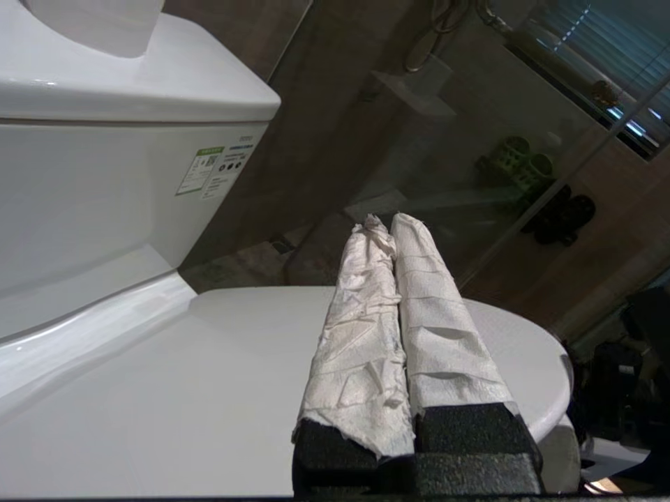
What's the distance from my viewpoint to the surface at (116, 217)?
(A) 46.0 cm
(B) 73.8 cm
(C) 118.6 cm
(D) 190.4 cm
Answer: A
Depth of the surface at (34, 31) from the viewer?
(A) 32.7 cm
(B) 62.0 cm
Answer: A
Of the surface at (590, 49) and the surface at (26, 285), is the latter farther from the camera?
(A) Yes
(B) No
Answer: B
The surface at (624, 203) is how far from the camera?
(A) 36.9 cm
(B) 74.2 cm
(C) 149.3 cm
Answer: C
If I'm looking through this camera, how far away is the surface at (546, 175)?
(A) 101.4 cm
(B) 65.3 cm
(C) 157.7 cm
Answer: C
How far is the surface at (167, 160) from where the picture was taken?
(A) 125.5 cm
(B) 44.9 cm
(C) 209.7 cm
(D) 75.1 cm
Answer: B
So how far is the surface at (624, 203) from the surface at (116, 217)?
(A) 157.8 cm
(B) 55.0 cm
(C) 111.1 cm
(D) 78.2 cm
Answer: A
